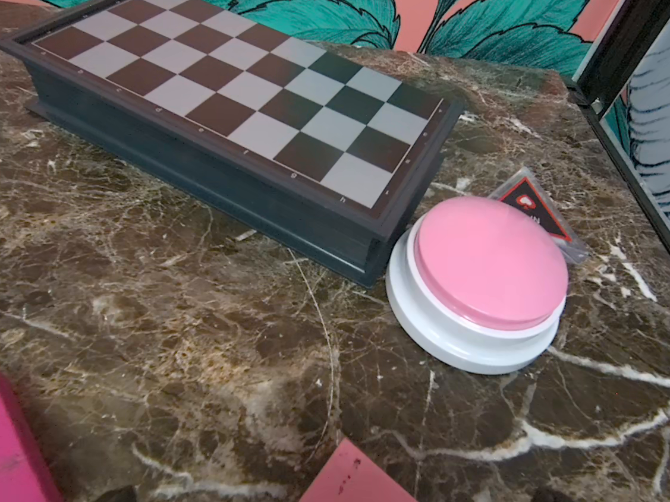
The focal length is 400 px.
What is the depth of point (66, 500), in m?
0.142
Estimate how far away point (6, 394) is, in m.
0.150
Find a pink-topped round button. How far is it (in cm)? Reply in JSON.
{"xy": [486, 257], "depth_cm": 18.2}
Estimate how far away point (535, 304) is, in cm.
17.2
